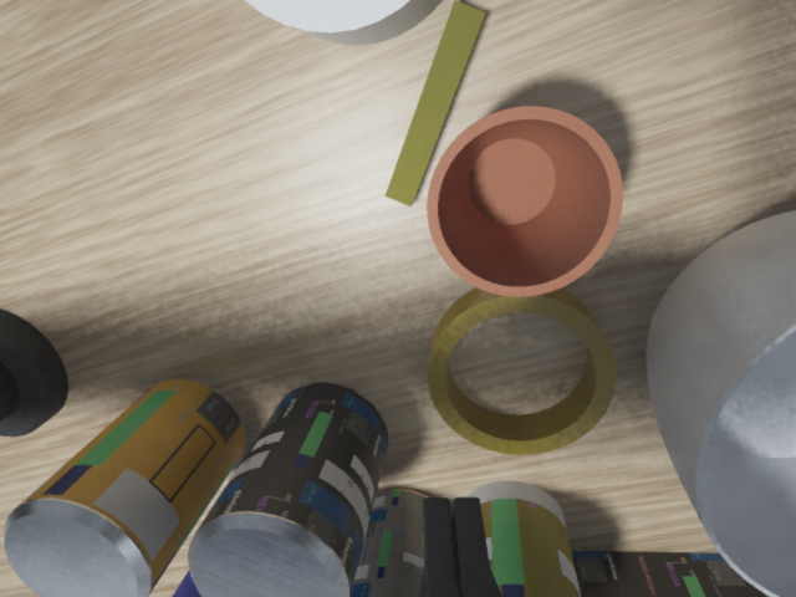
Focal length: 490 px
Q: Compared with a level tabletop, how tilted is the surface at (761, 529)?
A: ~86 deg
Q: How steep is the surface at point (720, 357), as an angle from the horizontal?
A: ~89 deg
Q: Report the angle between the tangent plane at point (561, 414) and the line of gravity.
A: ~0 deg
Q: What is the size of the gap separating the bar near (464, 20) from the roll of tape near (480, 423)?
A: ~56 mm
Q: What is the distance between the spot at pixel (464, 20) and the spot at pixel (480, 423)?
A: ~200 mm
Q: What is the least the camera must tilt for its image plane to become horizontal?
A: ~24 deg
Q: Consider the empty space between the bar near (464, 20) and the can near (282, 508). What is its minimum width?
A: ~116 mm
